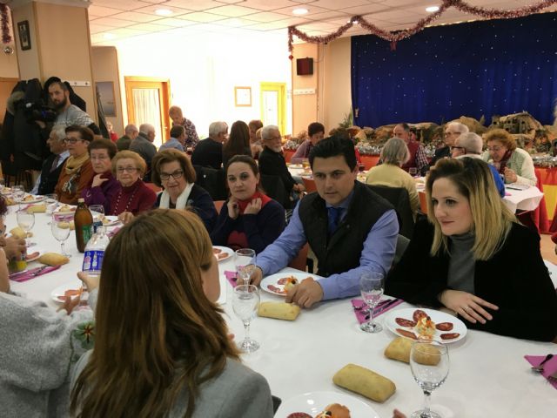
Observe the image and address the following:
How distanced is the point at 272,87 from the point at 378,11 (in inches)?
240

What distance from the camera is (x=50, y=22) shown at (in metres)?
5.92

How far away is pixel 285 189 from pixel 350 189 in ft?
8.32

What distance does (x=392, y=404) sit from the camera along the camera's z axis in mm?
1192

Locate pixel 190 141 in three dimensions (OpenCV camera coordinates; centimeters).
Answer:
(-169, -129, 861)

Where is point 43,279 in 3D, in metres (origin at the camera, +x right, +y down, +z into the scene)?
(-1.12, 0.33, 2.14)

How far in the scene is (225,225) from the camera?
281 cm

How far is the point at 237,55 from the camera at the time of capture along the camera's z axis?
40.9 ft

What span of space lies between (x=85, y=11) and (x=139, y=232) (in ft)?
21.2

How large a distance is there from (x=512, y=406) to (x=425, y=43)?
9771mm

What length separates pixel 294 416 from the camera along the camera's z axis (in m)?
1.12

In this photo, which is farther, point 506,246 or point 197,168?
point 197,168

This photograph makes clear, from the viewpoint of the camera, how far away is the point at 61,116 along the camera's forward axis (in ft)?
18.7

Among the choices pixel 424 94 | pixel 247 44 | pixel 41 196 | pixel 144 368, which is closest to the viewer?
pixel 144 368

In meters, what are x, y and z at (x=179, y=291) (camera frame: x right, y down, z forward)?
(-0.19, 0.16, 0.86)

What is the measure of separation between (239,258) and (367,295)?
25.0 inches

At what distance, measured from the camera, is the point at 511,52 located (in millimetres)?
8703

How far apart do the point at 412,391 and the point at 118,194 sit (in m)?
3.05

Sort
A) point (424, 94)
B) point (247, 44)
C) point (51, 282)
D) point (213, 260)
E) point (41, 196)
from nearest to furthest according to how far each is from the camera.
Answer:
point (213, 260) < point (51, 282) < point (41, 196) < point (424, 94) < point (247, 44)

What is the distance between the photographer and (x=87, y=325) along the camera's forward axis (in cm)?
124

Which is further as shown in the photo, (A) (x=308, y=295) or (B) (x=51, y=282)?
(B) (x=51, y=282)

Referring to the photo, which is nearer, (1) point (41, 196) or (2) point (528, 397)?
(2) point (528, 397)

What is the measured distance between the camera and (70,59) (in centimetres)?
616
